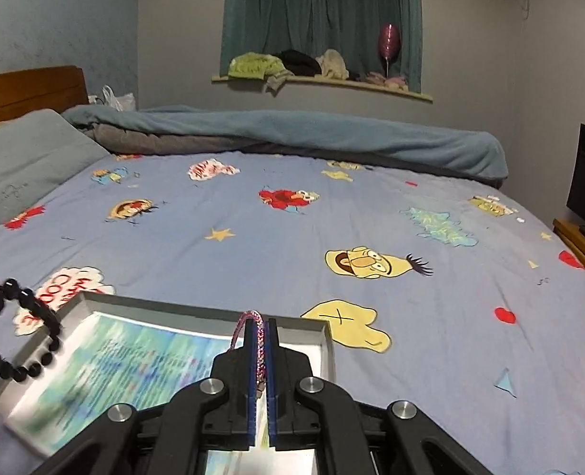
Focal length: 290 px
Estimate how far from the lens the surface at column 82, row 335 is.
10.1 inches.

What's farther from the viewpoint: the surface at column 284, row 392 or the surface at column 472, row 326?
The surface at column 472, row 326.

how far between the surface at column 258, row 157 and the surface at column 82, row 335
32.1 inches.

